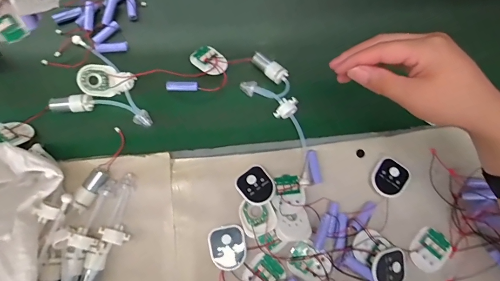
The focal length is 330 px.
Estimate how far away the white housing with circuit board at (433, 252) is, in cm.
45.8
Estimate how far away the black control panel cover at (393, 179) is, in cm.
48.1
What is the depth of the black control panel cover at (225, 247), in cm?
45.2
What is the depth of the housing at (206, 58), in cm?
53.6
